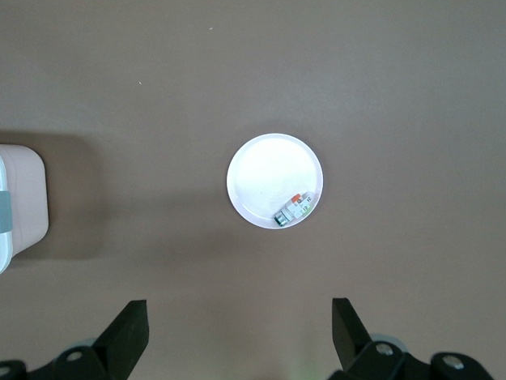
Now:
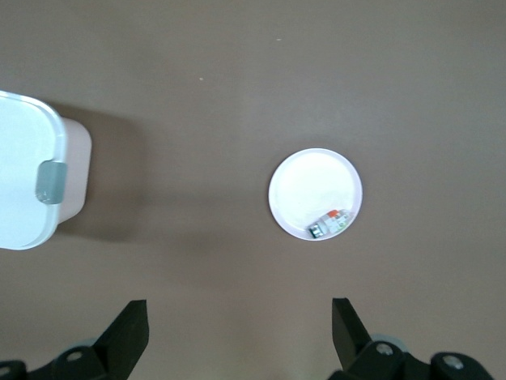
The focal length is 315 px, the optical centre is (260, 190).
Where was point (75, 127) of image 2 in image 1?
[21, 152]
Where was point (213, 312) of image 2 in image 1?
[194, 314]
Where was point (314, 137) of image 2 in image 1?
[264, 123]
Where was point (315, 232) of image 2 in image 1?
[280, 219]
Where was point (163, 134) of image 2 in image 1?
[112, 145]
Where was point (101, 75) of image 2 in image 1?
[41, 96]
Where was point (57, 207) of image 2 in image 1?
[8, 235]
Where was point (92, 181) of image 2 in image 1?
[53, 202]
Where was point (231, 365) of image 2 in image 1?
[222, 363]
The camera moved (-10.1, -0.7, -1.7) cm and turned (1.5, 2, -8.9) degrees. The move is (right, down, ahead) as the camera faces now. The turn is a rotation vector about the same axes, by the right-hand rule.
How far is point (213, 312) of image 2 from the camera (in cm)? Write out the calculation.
Match in image 1: (194, 314)
Lens distortion: small
Corrected for the turn = (194, 314) rotated by (-1.5, -2, 8.9) degrees = (162, 312)
Parallax in x = 162 - 213 = -51 px
Pixels from centre = 162 - 260 = -98 px
Depth = (focal length * move right - pixels from centre * move ahead) / parallax = (315 * (-10.1) - (-98) * (-1.7)) / (-51) = (-3181.5 - 166.6) / (-51) = -3348.1 / (-51) = 65.6 cm
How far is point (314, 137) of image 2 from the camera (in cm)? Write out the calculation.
Match in image 1: (264, 123)
Lens distortion: small
Corrected for the turn = (264, 123) rotated by (-1.5, -2, 8.9) degrees = (263, 132)
Parallax in x = 263 - 314 = -51 px
Pixels from centre = 263 - 260 = 3 px
Depth = (focal length * move right - pixels from centre * move ahead) / parallax = (315 * (-10.1) - 3 * (-1.7)) / (-51) = (-3181.5 - (-5.1)) / (-51) = -3176.4 / (-51) = 62.3 cm
